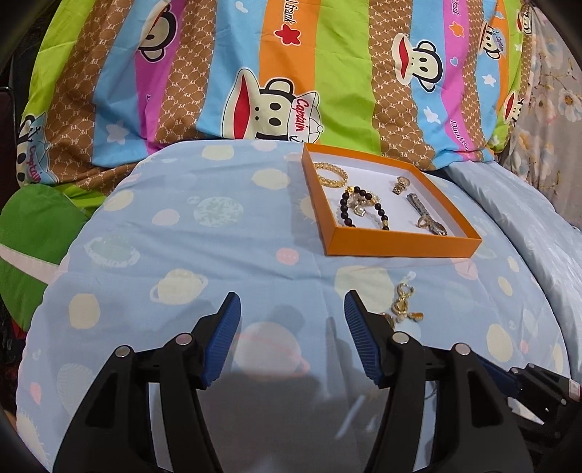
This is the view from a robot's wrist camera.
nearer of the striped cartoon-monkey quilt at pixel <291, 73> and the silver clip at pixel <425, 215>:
the silver clip
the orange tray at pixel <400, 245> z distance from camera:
192 mm
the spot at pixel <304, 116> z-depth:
442 mm
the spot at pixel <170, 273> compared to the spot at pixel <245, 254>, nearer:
the spot at pixel <170, 273>
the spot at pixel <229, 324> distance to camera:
100 mm
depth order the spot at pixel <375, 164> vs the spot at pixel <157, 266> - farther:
the spot at pixel <375, 164>
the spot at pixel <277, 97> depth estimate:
406 mm
